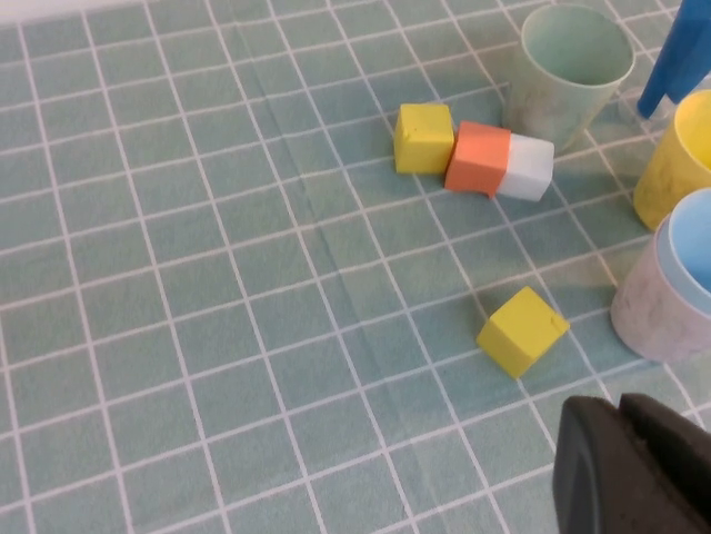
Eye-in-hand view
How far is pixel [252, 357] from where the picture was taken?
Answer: 16.3 inches, roughly.
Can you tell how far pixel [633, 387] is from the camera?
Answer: Looks like 16.7 inches.
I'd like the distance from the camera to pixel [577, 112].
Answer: 18.3 inches, roughly.
